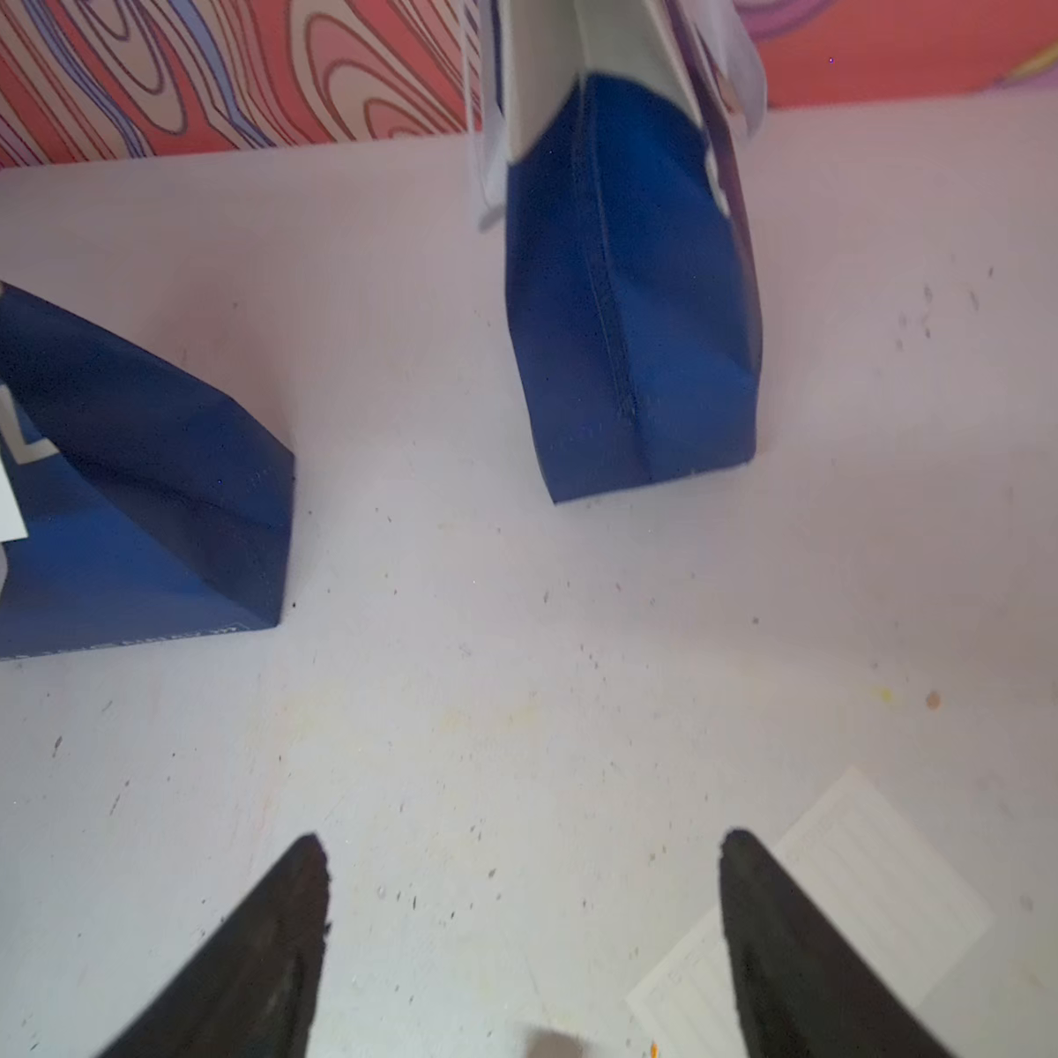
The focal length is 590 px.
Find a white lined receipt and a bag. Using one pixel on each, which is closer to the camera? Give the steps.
White lined receipt: pixel (912, 916), depth ≈ 25.0 cm
Bag: pixel (629, 270), depth ≈ 22.1 cm
Depths: 22.1 < 25.0
Answer: bag
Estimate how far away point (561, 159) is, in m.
0.190
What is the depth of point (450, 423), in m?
0.388
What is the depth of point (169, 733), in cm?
34.3
